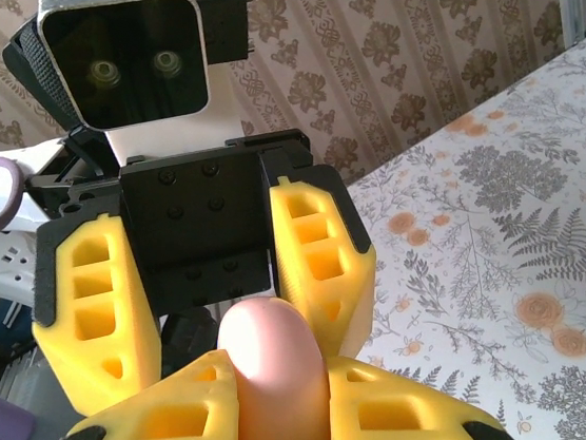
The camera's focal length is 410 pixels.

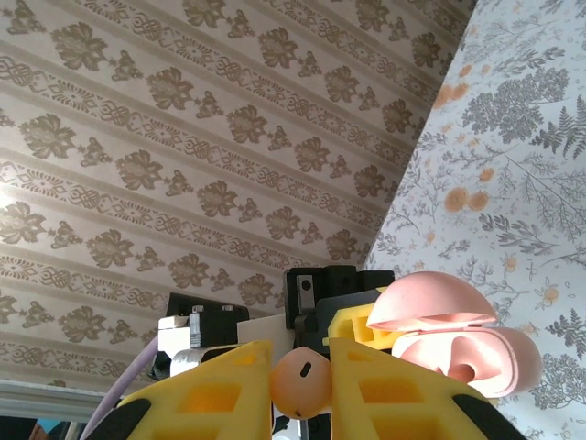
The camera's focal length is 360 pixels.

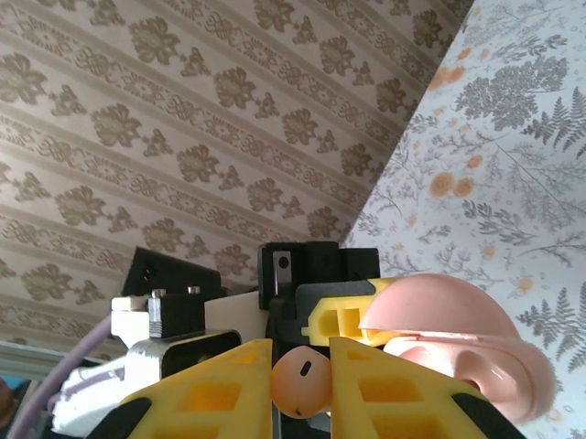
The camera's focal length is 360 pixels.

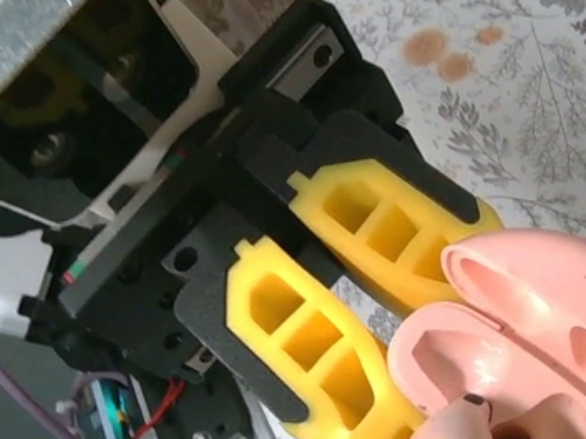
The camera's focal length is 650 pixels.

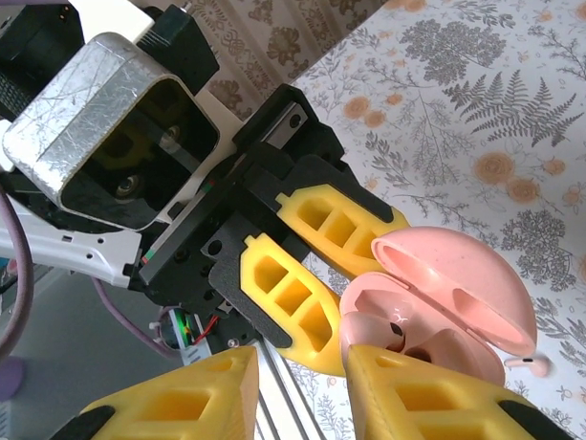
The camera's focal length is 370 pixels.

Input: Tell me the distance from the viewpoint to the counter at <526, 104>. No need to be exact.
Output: 43 centimetres
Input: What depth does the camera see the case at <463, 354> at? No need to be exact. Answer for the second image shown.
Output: 12 centimetres
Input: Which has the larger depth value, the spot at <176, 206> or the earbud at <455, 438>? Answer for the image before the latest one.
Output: the spot at <176, 206>
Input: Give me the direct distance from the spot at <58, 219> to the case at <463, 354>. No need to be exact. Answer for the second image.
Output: 62 centimetres
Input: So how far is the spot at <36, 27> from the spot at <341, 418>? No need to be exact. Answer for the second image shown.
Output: 65 centimetres
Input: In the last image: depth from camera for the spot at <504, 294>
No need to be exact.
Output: 9 centimetres
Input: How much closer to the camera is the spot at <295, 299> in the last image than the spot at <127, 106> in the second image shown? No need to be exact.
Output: 44 centimetres
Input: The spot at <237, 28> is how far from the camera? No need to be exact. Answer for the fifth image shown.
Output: 61 centimetres
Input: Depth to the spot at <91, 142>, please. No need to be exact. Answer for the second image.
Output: 55 centimetres
